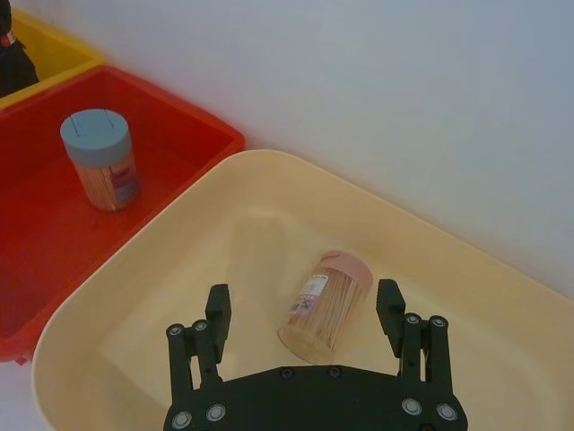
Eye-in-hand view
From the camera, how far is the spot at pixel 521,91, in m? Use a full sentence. The distance from the camera to the spot at pixel 521,91 is 0.211 m.
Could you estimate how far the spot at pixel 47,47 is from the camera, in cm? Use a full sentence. The distance between the lens and the spot at pixel 47,47 is 37.2 cm.
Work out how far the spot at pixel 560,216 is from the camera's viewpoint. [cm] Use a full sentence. The camera is separated from the spot at pixel 560,216 by 24.6 cm.
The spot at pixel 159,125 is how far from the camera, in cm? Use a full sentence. Relative to the camera, the spot at pixel 159,125 sits at a depth of 35.5 cm.
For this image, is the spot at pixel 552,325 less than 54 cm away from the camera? Yes
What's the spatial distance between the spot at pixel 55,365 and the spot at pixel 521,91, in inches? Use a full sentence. The spot at pixel 521,91 lies at a distance from the spot at pixel 55,365 of about 12.3 in.
